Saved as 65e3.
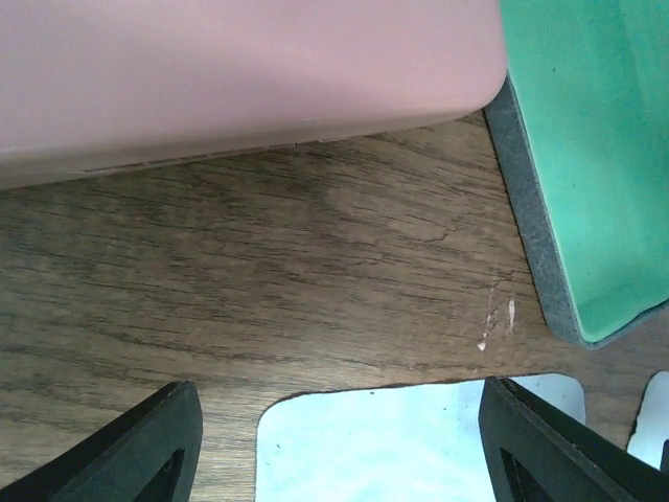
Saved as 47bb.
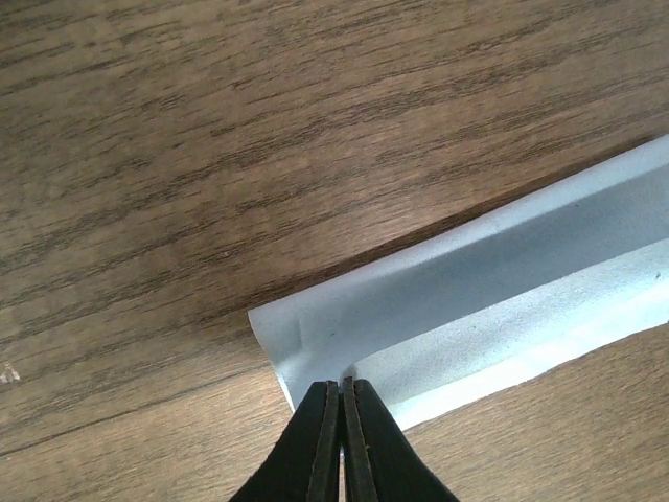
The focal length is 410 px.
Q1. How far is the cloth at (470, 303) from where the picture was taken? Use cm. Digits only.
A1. 12.2

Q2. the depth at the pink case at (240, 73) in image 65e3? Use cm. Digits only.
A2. 9.4

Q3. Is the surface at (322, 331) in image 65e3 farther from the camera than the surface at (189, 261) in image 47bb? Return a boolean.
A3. true

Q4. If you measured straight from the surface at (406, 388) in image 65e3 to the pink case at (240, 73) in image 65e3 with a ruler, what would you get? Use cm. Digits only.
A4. 11.2

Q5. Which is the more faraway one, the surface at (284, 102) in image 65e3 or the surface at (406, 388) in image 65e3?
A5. surface at (406, 388) in image 65e3

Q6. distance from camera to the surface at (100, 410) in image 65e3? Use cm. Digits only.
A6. 11.4

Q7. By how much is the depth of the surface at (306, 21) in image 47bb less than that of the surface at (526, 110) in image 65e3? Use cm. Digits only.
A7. 5.5

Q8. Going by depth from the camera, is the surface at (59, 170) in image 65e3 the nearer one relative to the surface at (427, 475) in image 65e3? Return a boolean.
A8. true

